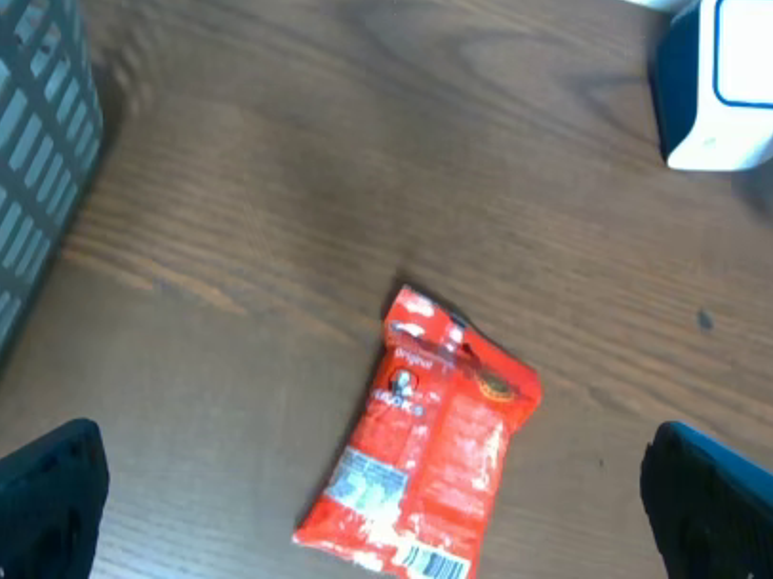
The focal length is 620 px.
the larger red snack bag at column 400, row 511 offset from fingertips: Right by 18mm, down by 230mm and forward by 182mm.
